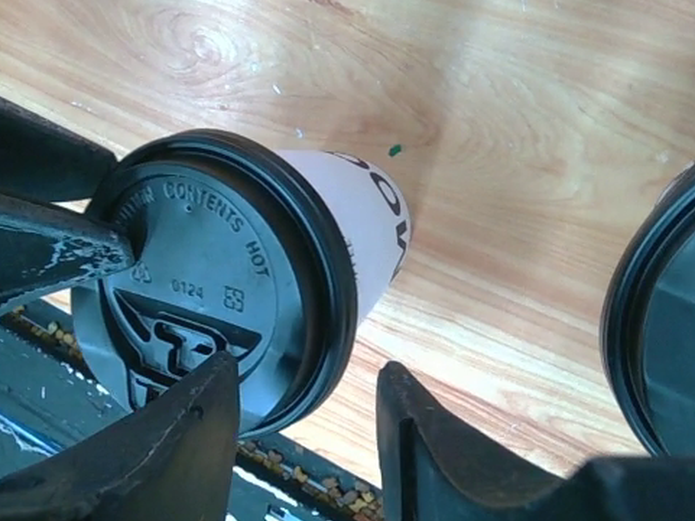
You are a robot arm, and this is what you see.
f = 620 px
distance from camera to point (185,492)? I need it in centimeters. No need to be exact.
Estimated at 9 cm.
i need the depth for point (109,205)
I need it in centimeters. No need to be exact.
Around 17 cm.
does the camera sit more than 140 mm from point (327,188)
Yes.
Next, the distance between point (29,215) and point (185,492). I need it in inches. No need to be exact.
The distance is about 3 in.
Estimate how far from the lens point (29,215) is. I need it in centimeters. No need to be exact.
Depth: 15 cm.
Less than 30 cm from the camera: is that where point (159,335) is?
Yes.
